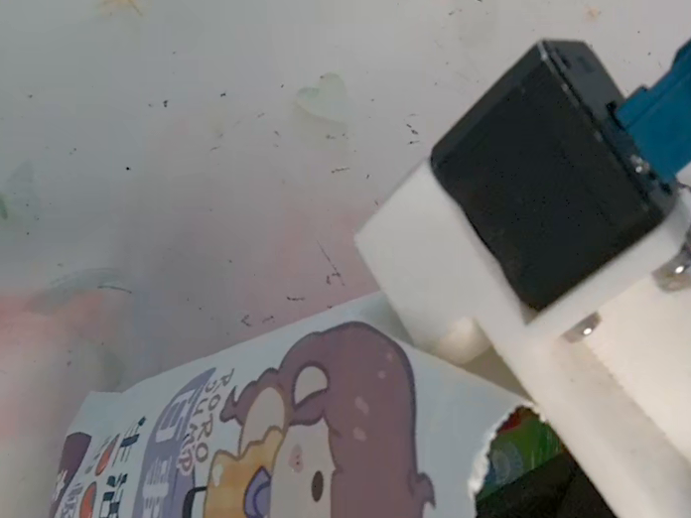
**Can you tell me whether point (611, 149) or point (280, 412) is closer to the camera?**
Point (611, 149).

**Let me know the depth of point (280, 60). In cm, please.**
46.8 cm.

**Compute the depth of point (72, 83) in camera coordinates. In cm, please.**
44.9 cm.

**What is the distance between the camera and point (641, 109)? In cm, please.**
10.3 cm.

**In this picture, how far from the camera is point (308, 280)? In cm, please.**
40.9 cm.

**What distance is point (113, 300) from the camera at? In cm, please.**
39.8 cm.

**distance point (641, 109) and point (308, 280)
In cm, please.**
31.6 cm.

